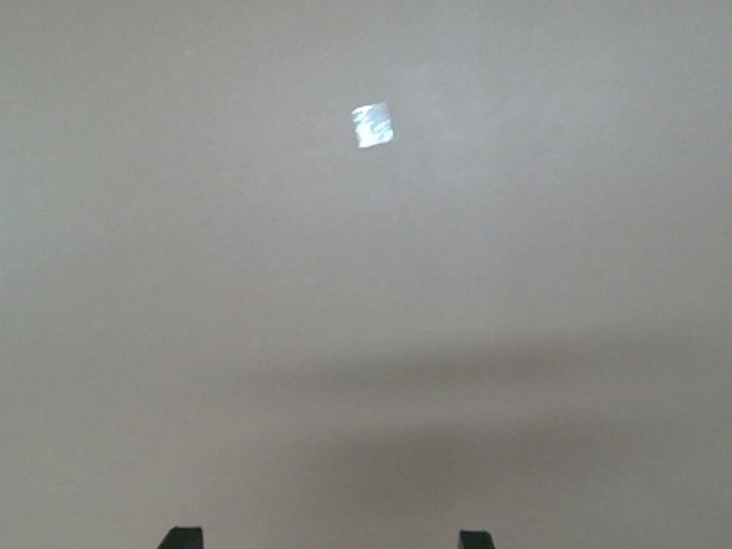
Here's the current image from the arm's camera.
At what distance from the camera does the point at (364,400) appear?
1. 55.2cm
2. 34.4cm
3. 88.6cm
1. 55.2cm
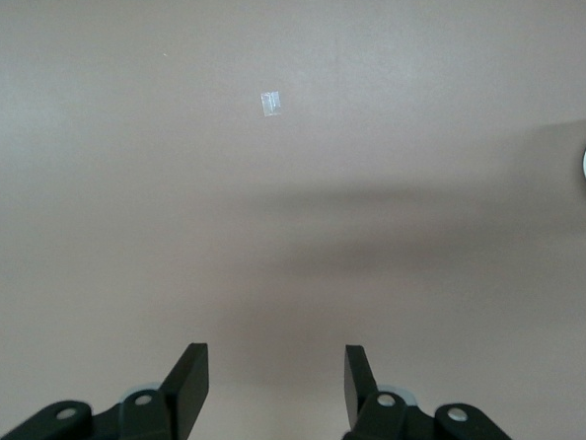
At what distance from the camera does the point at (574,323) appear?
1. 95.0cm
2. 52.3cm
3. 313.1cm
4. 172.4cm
2. 52.3cm
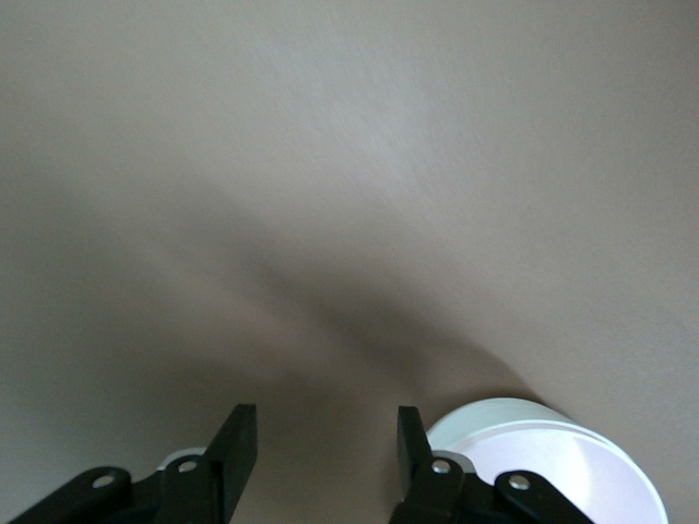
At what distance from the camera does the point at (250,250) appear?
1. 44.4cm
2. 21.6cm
2. 21.6cm
